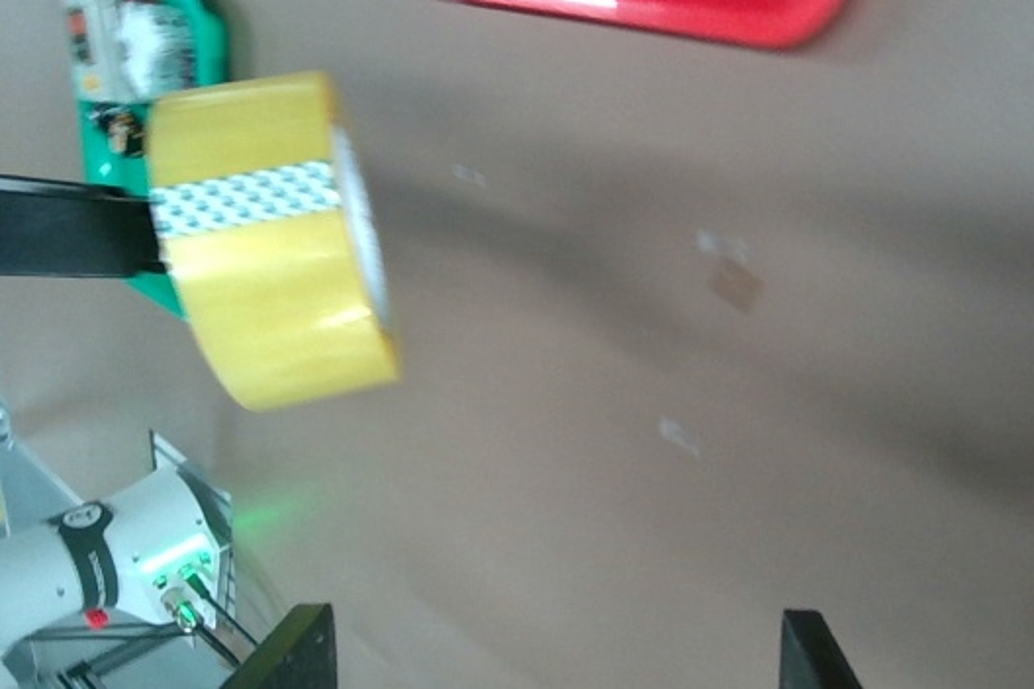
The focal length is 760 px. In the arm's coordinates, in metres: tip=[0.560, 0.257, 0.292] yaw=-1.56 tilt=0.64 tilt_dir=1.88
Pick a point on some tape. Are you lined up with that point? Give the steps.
Tape: pixel (265, 229)
Going straight down, the gripper lands at: (915, 327)
Gap right in the image ≈ -0.117 m
Gap up in the image ≈ 0.075 m
Image right, in the arm's axes = (cos(yaw), sin(yaw)) = (cos(-1.56), sin(-1.56)) = (0.011, -1.000)
Image up, in the arm's axes = (-sin(yaw), cos(yaw)) = (1.000, 0.011)
Move = gap right · image right + gap up · image up = -0.117 · (0.011, -1.000) + 0.075 · (1.000, 0.011) = (0.074, 0.118) m
New position = tip + move = (0.560, 0.257) + (0.074, 0.118) = (0.634, 0.375) m
Length of the move = √(0.074² + 0.118²) = 0.139 m
Lined up (within 0.02 m)? 0.139 ≥ 0.02, so no
